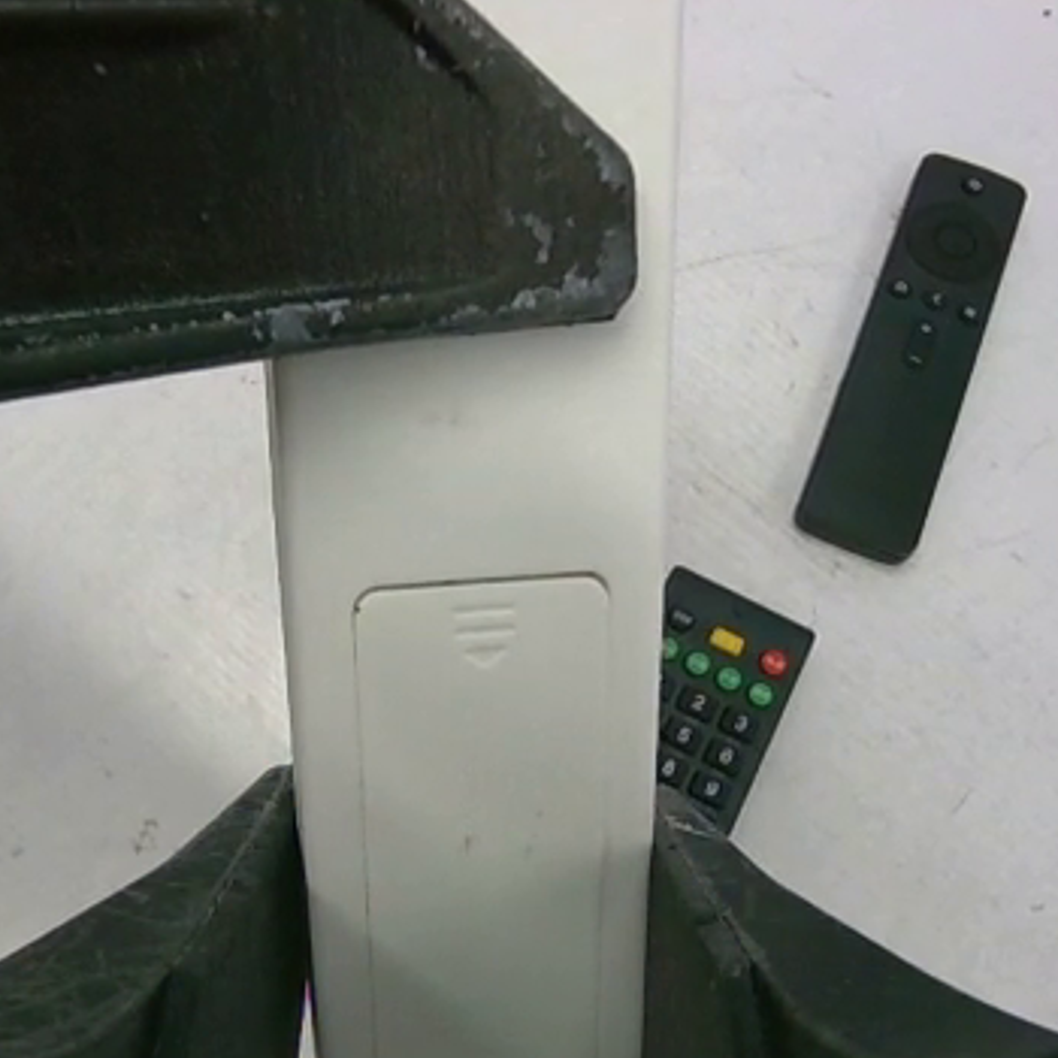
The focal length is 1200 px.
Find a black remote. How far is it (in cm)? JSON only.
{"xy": [899, 403], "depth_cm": 37.6}
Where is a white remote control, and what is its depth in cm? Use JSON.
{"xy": [470, 482], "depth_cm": 10.3}
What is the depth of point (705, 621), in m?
0.346
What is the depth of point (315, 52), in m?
0.083
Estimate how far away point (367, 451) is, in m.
0.101
